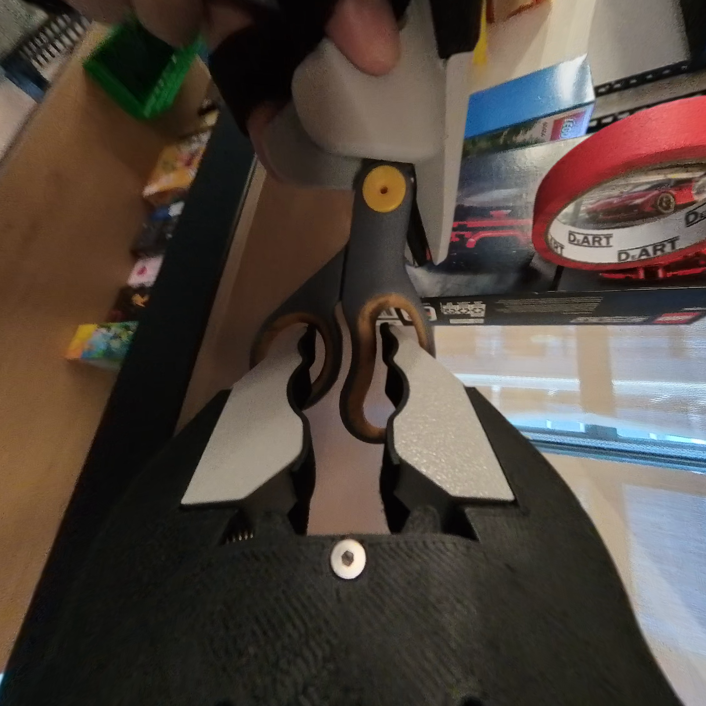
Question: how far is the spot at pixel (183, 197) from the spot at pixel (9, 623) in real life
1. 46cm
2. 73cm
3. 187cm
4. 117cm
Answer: 2

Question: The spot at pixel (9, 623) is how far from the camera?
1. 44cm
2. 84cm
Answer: 1

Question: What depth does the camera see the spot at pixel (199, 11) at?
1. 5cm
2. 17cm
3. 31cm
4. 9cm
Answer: 4

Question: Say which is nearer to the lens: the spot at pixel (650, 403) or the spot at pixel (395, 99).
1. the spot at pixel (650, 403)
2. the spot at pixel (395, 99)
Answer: 2

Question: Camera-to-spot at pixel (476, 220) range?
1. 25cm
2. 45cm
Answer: 1

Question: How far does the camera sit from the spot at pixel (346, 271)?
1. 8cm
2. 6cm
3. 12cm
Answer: 3

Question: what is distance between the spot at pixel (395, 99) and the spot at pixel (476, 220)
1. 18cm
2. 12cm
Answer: 1

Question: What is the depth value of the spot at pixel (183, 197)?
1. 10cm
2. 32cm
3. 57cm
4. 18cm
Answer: 3

